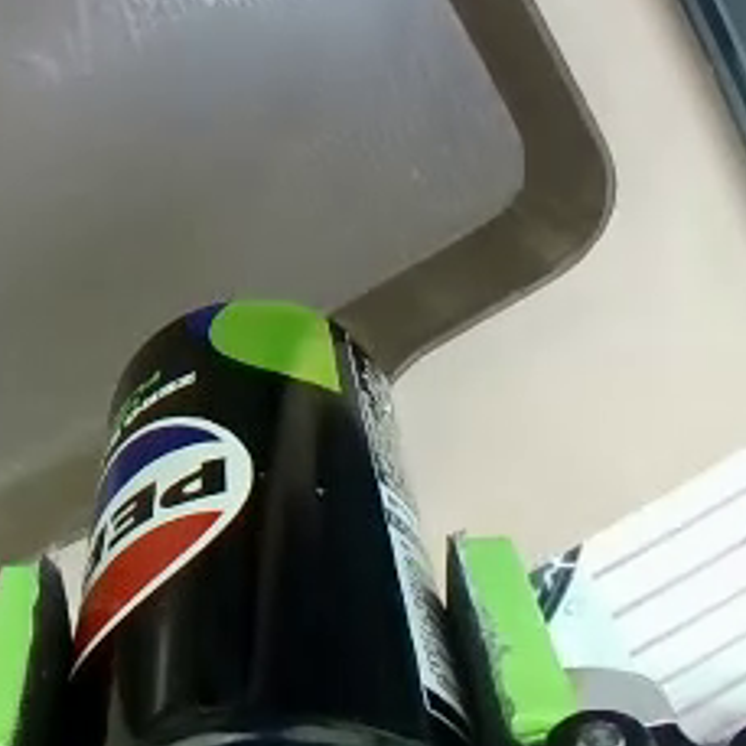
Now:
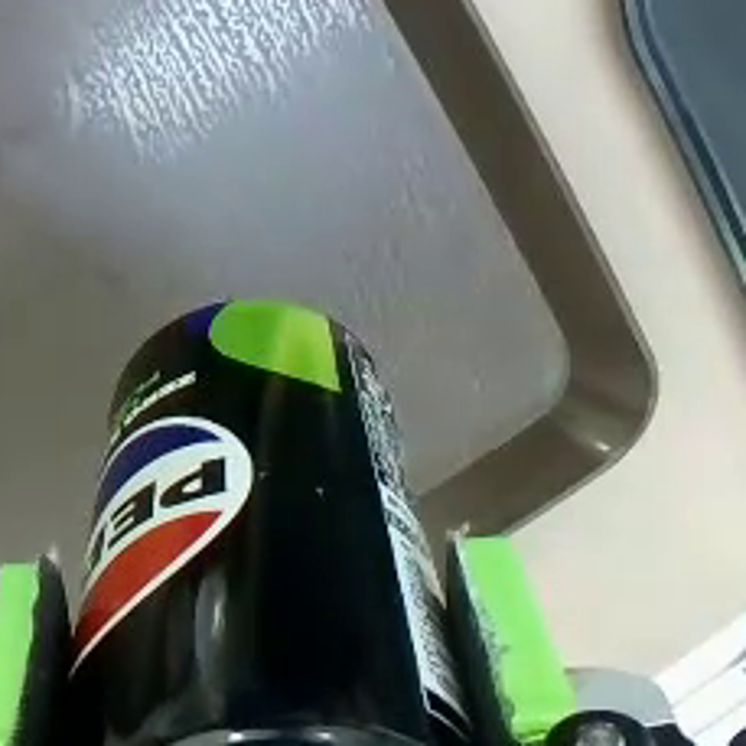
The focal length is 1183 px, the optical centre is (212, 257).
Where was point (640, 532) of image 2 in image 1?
[610, 358]
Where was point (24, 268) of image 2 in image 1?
out of view
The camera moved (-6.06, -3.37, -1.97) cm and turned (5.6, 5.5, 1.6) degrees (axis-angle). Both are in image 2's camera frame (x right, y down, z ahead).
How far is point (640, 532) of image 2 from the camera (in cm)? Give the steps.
Match in image 1: (610, 358)
Lens distortion: too large to triangulate
Estimated depth ≈ 42.2 cm
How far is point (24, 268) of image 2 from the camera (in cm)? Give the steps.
Match in image 1: out of view, so can't triangulate
Estimated depth ≈ 37.3 cm
